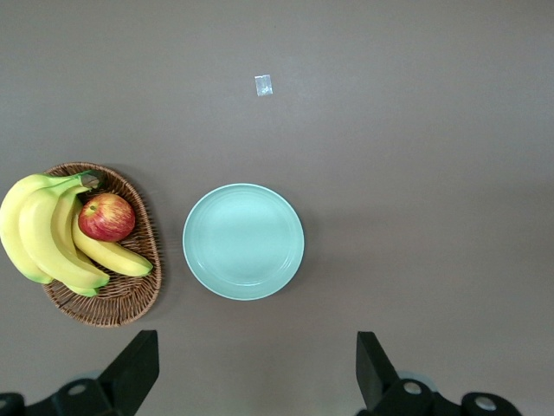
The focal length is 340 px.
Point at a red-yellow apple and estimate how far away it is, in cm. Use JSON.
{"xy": [107, 216], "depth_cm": 49.3}
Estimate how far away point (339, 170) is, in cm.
54.5
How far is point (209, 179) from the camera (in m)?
0.551
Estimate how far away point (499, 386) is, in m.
0.615
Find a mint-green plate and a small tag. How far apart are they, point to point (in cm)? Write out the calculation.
Mint-green plate: pixel (243, 242), depth ≈ 56.6 cm
Small tag: pixel (264, 85), depth ≈ 52.2 cm
Offset across the image ≈ 25.1 cm
Depth offset = 56.6 − 52.2 = 4.4 cm
Distance = √(offset across the image² + depth offset²) = √(25.1² + 4.4²) = 25.5 cm
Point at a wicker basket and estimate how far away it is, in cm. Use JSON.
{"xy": [122, 304], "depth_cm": 58.1}
